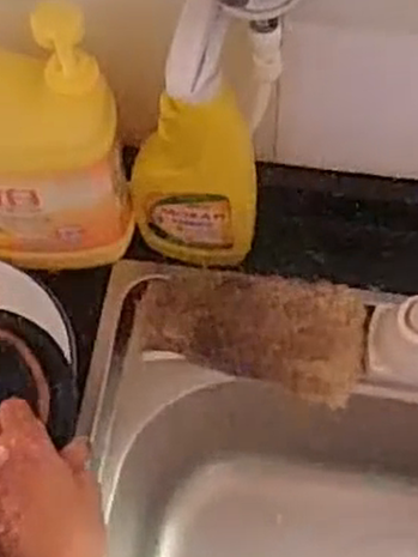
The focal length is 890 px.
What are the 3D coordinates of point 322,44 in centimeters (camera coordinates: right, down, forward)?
(7.9, -16.2, 61.7)

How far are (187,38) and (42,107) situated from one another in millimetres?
101

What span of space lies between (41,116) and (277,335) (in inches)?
8.52

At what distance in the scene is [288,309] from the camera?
611 millimetres

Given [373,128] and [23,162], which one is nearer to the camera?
[23,162]

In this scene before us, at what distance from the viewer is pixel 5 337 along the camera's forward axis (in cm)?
55.1

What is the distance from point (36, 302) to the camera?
641 millimetres

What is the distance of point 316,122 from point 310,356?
6.72 inches

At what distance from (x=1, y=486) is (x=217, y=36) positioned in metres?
0.276

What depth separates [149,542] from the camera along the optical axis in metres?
0.734

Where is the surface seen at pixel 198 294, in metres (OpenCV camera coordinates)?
(-0.008, 0.011, 0.636)

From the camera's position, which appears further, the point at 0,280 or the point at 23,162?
the point at 0,280

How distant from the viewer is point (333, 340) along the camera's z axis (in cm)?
61.0

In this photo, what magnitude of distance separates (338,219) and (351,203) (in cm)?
1.6

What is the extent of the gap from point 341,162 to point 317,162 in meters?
0.018

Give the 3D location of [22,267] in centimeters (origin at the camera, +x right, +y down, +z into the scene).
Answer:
(-13.7, -0.8, 65.1)

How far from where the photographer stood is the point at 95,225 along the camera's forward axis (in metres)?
0.623

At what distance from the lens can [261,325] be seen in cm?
61.6

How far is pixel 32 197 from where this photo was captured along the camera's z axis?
23.15 inches

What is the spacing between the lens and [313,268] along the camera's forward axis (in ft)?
2.264
